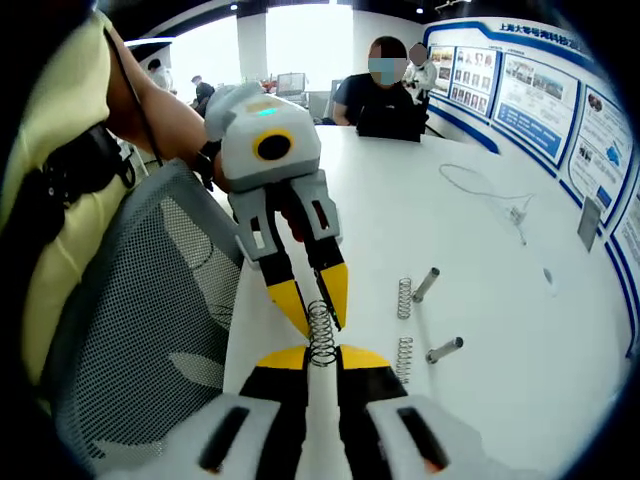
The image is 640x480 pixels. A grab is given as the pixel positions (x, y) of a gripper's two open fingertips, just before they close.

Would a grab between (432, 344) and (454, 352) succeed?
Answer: Yes

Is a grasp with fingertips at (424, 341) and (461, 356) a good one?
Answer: Yes

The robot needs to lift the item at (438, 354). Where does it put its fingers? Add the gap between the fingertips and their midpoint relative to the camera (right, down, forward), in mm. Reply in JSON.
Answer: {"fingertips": [[438, 337], [449, 364]], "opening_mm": 33, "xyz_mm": [123, 106, 172]}

